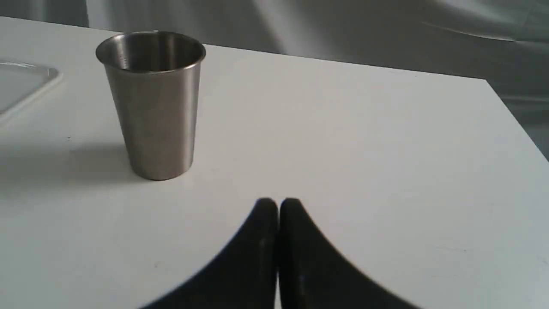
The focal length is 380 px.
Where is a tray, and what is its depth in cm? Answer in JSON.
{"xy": [26, 81], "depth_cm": 49.1}
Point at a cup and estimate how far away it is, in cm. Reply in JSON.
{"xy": [155, 107], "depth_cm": 32.0}
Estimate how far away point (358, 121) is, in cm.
52.4
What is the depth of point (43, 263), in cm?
28.5
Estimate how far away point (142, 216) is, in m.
0.334
